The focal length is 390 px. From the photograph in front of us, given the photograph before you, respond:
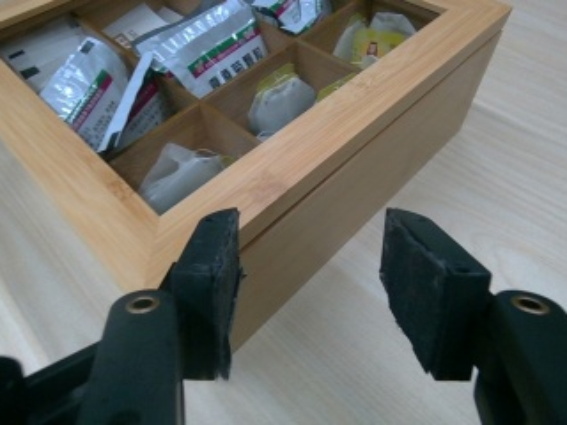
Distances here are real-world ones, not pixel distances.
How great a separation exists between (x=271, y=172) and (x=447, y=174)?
155 millimetres

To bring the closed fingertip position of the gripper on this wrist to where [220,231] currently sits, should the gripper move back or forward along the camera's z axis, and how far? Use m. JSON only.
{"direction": "back", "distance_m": 0.026}

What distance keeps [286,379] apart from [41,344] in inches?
5.14

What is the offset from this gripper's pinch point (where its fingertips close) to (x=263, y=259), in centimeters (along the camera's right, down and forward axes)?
(-1.5, 1.2, 4.2)

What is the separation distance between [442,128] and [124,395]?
0.758 feet

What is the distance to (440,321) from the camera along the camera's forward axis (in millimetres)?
73

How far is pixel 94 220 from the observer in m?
0.130

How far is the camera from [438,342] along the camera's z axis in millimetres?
74

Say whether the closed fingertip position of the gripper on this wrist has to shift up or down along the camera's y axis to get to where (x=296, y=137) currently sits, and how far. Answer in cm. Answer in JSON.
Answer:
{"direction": "up", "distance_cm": 3.6}

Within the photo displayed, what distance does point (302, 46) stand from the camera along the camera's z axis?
0.212 m

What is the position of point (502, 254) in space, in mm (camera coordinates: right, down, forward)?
(121, 23, 215)

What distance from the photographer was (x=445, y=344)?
0.074 meters

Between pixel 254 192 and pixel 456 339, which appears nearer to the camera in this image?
pixel 456 339

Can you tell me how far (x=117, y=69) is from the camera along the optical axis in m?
0.211

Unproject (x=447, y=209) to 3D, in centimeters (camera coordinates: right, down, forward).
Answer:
(9.9, -0.2, 23.3)

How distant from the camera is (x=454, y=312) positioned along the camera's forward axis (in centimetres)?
7.2

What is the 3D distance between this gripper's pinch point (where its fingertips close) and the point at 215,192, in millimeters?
41

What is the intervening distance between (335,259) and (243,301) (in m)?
0.072

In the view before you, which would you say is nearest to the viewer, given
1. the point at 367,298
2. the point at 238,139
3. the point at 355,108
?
the point at 355,108

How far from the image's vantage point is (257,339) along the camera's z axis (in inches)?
7.68

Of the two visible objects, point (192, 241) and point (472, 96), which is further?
point (472, 96)

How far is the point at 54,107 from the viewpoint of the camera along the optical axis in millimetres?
179

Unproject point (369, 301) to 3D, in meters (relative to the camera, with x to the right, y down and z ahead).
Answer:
(0.045, 0.047, 0.203)

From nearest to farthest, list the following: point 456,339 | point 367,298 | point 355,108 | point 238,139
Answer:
point 456,339, point 355,108, point 238,139, point 367,298

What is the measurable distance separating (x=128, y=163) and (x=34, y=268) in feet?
0.358

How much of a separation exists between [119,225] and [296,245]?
0.075m

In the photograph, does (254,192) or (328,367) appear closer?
(254,192)
